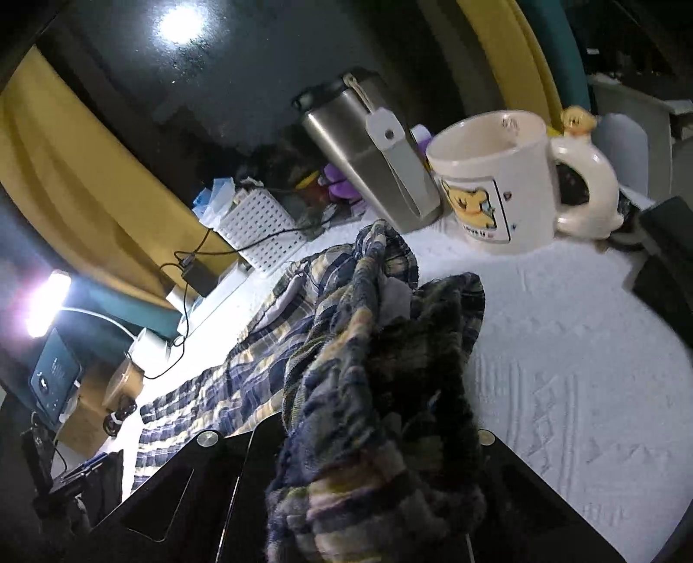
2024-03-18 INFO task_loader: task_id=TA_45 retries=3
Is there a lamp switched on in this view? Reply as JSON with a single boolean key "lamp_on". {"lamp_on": true}
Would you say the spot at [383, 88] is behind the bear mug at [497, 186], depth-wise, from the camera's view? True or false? true
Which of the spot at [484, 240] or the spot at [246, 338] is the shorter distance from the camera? the spot at [484, 240]
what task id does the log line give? TA_45
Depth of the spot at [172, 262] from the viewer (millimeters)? 449 millimetres
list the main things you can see A plaid cloth, a cream mug, a steel tumbler, a white perforated basket, a lit lamp, black cables and yellow curtains.
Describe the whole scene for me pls A crumpled plaid cloth is bunched up at the gripper and trails across a table with a white textured cover. Behind it are a mug, a metal tumbler and a white basket with cables nearby. A bright lamp glows at the left, and yellow and teal curtains hang around a dark window.
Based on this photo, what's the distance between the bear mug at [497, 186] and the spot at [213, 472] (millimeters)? 192 millimetres
